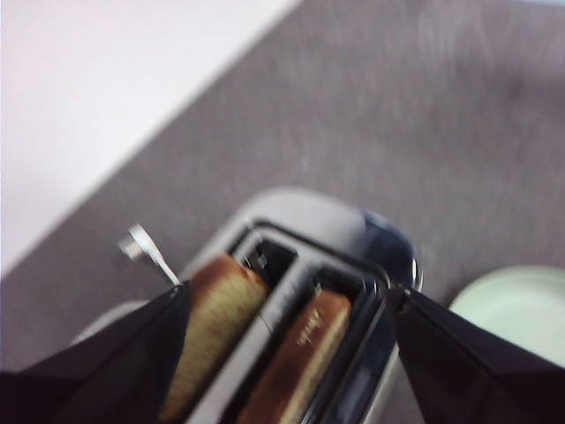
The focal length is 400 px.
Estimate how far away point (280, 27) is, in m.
0.838
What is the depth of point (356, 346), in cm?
25.1
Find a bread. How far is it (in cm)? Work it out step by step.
Location: (283, 392)
Opposite edges: (277, 352), (321, 376)
Apparent size = √((321 − 277)² + (376 − 352)²) = 50 px
Real size ≈ 3.0 cm
Depth = focal length × real size ÷ apparent size = 400 × 3.0 ÷ 50 = 24.0 cm
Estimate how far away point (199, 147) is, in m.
0.658
